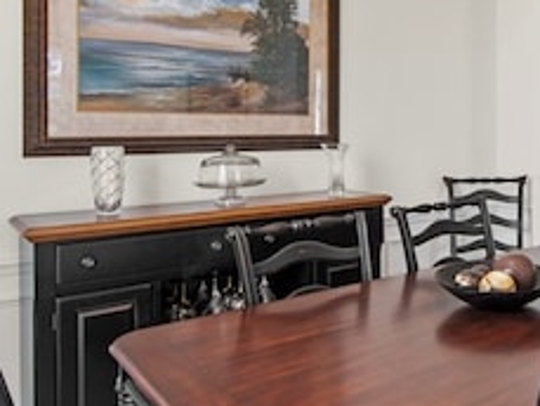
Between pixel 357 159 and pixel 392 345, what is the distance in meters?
2.10

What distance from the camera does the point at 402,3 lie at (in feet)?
11.7

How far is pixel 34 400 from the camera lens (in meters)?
2.49

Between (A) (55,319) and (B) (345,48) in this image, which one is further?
(B) (345,48)

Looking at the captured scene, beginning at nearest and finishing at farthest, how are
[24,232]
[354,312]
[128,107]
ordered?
[354,312], [24,232], [128,107]

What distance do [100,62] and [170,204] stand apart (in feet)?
2.12

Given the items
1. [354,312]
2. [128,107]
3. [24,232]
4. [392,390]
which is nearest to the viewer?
[392,390]

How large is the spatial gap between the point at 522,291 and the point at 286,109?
1897mm

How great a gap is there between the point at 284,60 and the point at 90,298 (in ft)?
4.66

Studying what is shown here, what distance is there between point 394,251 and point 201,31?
1.59m

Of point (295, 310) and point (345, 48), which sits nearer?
point (295, 310)

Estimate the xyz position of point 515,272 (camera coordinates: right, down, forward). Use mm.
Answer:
(649, 188, 1610)

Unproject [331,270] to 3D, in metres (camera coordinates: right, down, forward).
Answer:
(0.29, 0.29, 2.87)

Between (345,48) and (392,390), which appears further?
(345,48)

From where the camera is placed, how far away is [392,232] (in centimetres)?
363

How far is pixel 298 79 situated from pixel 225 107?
0.41m

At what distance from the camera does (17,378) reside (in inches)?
113

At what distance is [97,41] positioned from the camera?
9.39ft

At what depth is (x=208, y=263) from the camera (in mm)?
2628

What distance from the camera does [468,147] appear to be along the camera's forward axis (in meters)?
3.86

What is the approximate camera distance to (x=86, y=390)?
2.51m

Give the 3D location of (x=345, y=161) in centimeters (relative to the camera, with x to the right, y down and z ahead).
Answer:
(42, -22, 344)

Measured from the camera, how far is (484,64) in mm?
3893
